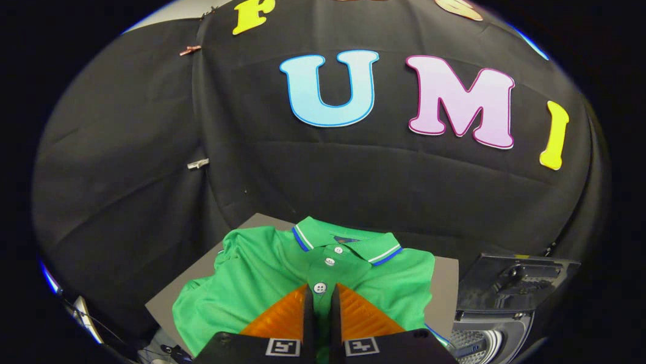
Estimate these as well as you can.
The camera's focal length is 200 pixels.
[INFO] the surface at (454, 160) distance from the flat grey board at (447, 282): 49.6 cm
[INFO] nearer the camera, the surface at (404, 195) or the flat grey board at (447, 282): the flat grey board at (447, 282)
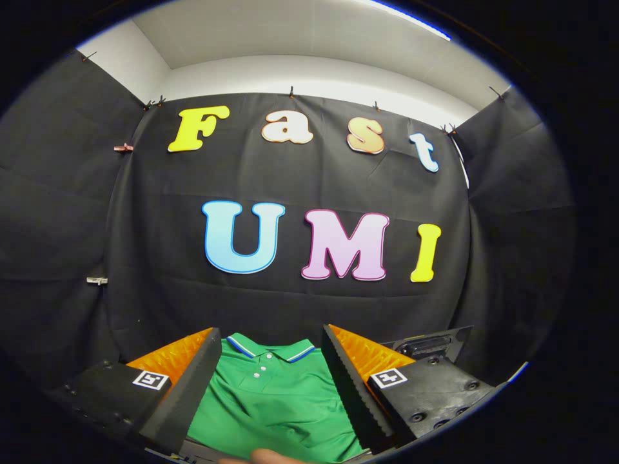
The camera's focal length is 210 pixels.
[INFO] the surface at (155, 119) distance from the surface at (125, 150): 27.8 cm
